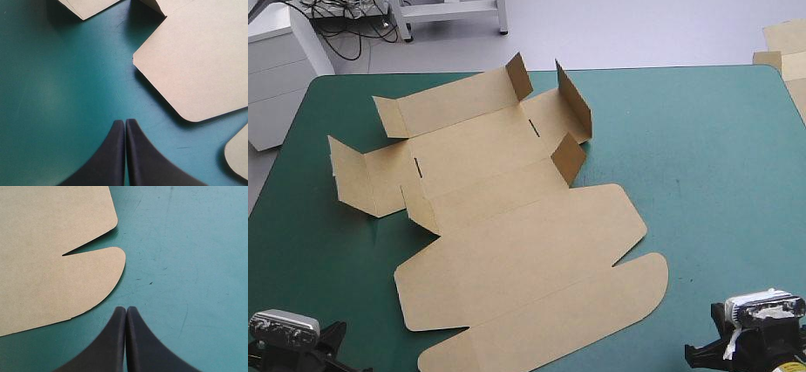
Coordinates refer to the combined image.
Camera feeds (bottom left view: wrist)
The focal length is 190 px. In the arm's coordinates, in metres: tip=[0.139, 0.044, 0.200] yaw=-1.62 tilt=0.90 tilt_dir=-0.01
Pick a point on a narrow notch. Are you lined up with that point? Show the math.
Narrow notch: pixel (77, 253)
Where the gripper would land if it went straight down: (128, 349)
Offset right in the picture ≈ -0.079 m
Offset up in the picture ≈ 0.139 m
Picture right, in the arm's axes = (cos(yaw), sin(yaw)) = (cos(-1.62), sin(-1.62)) = (-0.049, -0.999)
Picture up, in the arm's axes = (-sin(yaw), cos(yaw)) = (0.999, -0.049)
Move = offset right · picture right + offset up · picture up = -0.079 · (-0.049, -0.999) + 0.139 · (0.999, -0.049) = (0.143, 0.072) m
Target = tip + move = (0.139, 0.044) + (0.143, 0.072) = (0.282, 0.116) m
Length of the move = √(0.143² + 0.072²) = 0.160 m
Lined up (within 0.02 m)? 0.160 ≥ 0.02, so no
